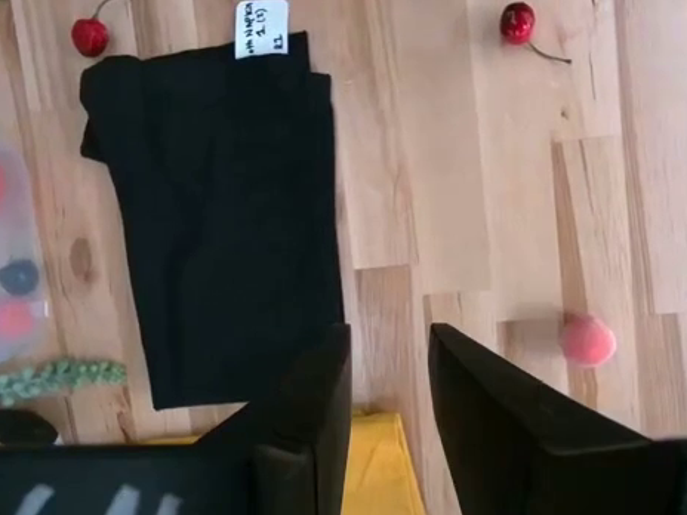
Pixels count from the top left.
Question: Measure the point at (576, 275) to the point at (486, 385), straight line. (in m) No need to be exact.
Answer: Roughly 0.27 m in a straight line.

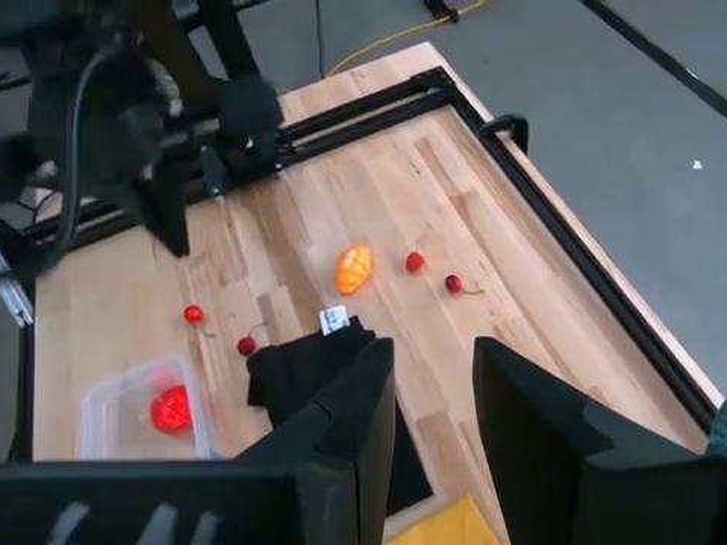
Question: Measure the point at (417, 383) to the point at (32, 247), straight line. (in m) No need to be exact.
Answer: Roughly 0.64 m in a straight line.

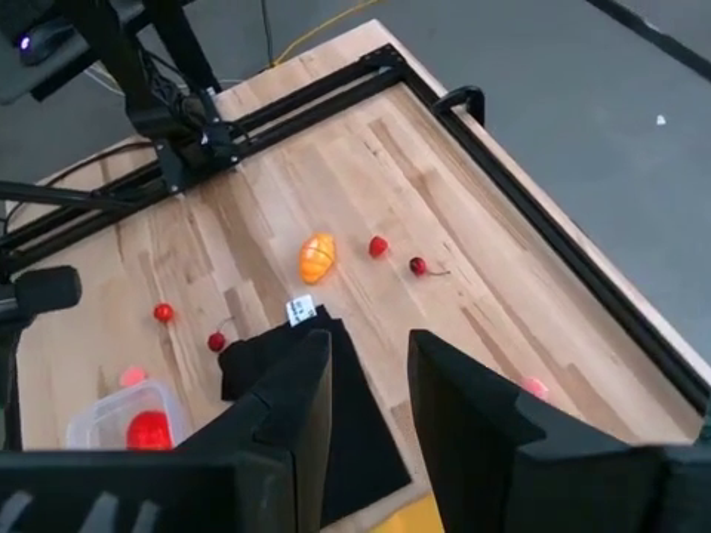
Question: Measure the point at (292, 409) to the point at (25, 172), straight line. (in m) No need to be exact.
Answer: Roughly 2.47 m in a straight line.

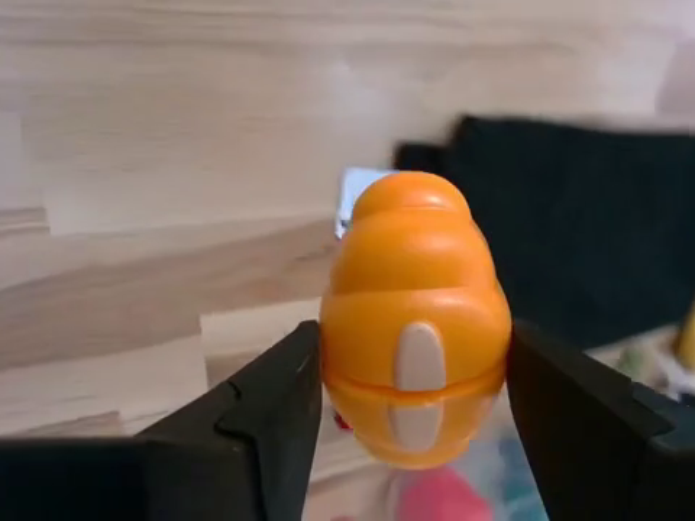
Question: Measure the point at (468, 310) to the point at (595, 408), straight line. (in m) No need to be exact.
Answer: Roughly 0.03 m in a straight line.

